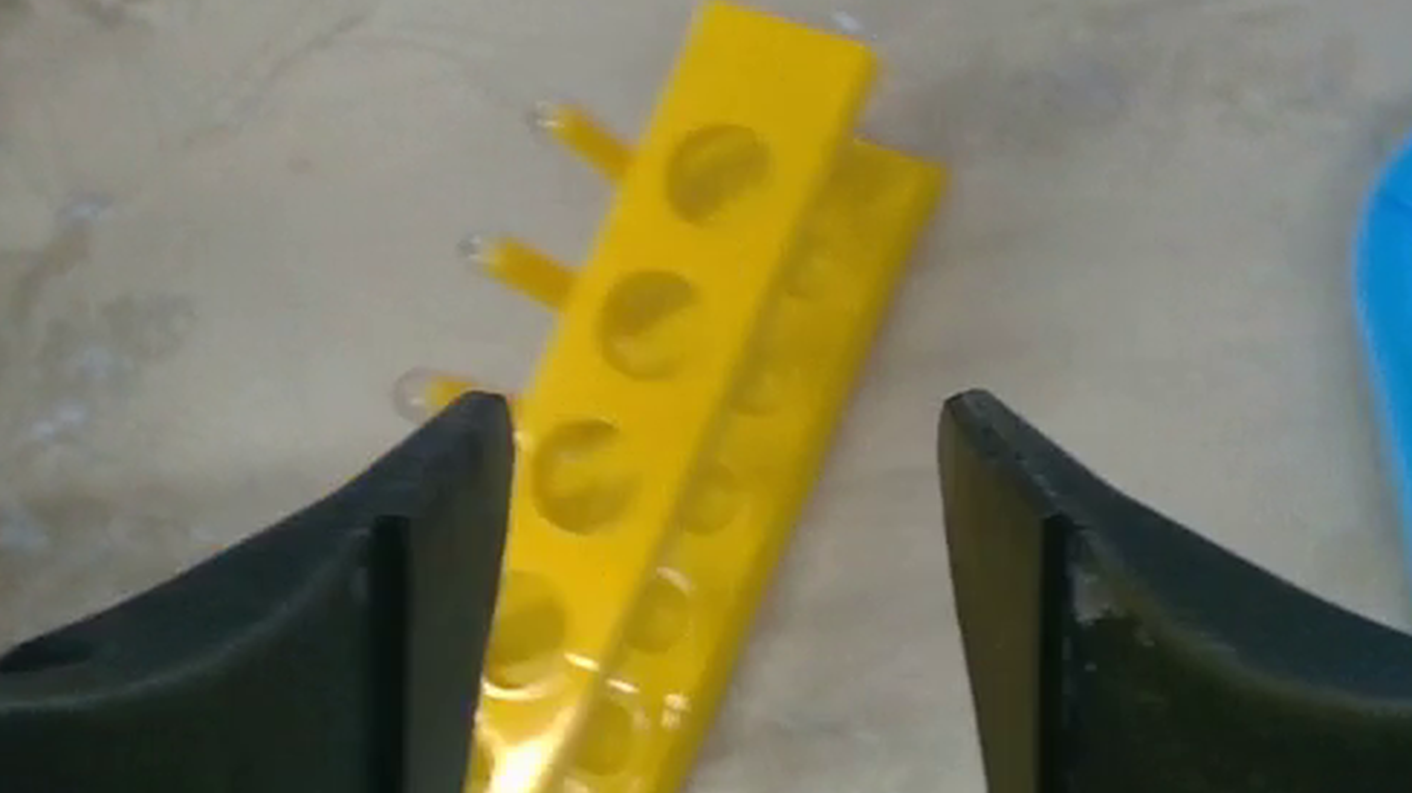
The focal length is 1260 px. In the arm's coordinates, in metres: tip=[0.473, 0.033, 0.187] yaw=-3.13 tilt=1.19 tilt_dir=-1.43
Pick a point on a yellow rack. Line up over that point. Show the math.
Yellow rack: pixel (704, 293)
Going straight down, the gripper lands at: (960, 526)
Error right in the image ≈ -0.032 m
Error up in the image ≈ 0.038 m
Image right, in the arm's axes = (cos(yaw), sin(yaw)) = (cos(-3.13), sin(-3.13)) = (-1.000, -0.012)
Image up, in the arm's axes = (-sin(yaw), cos(yaw)) = (0.012, -1.000)
Move = error right × image right + error up × image up = -0.032 × (-1.000, -0.012) + 0.038 × (0.012, -1.000) = (0.032, -0.038) m
Goal = tip + move = (0.473, 0.033) + (0.032, -0.038) = (0.505, -0.005) m
Length of the move = √(0.032² + (-0.038)²) = 0.050 m
Lined up already (within 0.02 m)? 0.050 ≥ 0.02, so no
